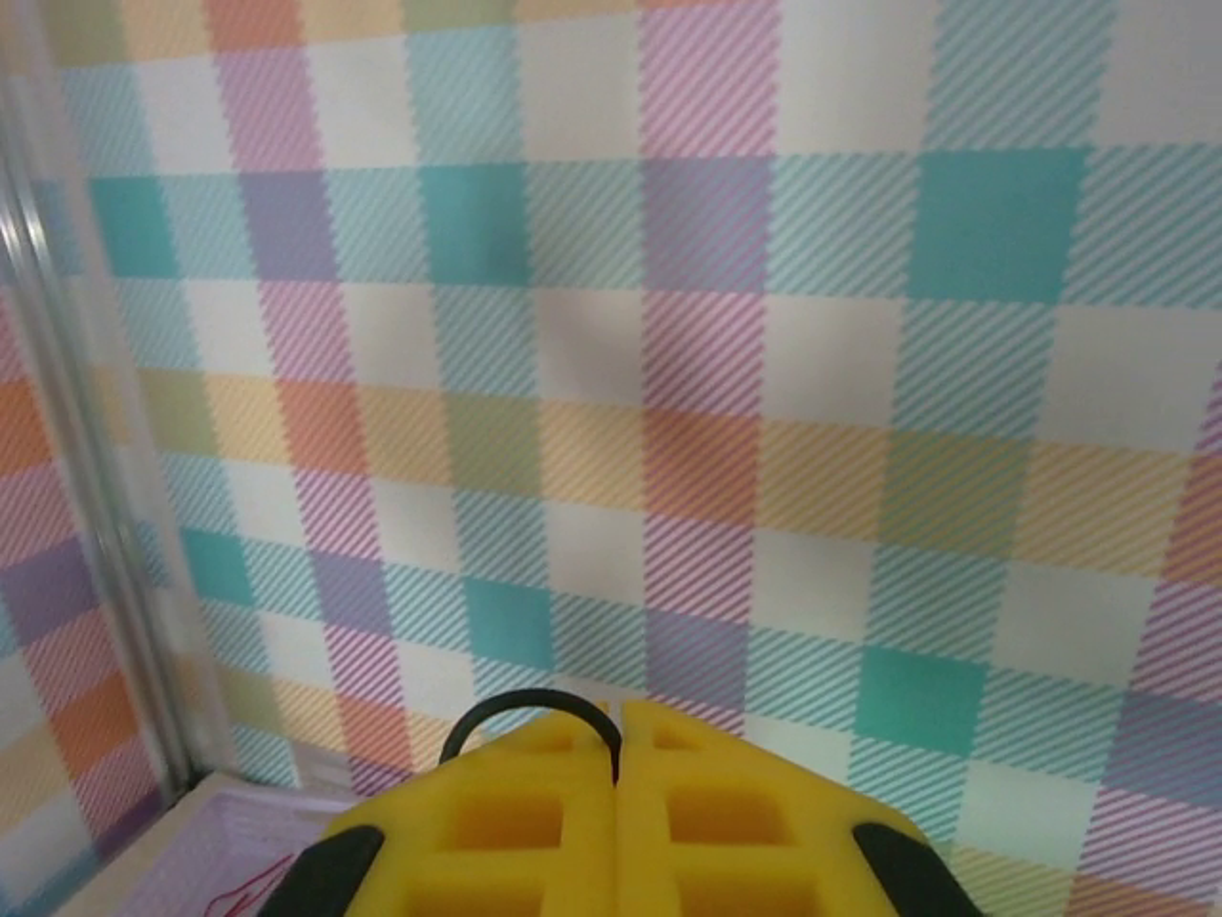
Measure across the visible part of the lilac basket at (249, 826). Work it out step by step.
True size ≈ 9.0 cm
Edge pixels: (202, 809), (248, 879)
Apparent size = sqrt((248 - 202)^2 + (879 - 809)^2) = 84 px
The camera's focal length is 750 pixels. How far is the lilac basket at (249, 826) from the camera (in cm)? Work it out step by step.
Depth = focal length * true size / apparent size = 750 * 9.0 / 84 = 80.4 cm
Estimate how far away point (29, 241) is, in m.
0.70
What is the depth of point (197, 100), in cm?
60.5
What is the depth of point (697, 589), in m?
0.61
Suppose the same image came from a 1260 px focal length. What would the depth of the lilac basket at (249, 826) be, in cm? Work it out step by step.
Depth = focal length * true size / apparent size = 1260 * 9.0 / 84 = 135.0 cm
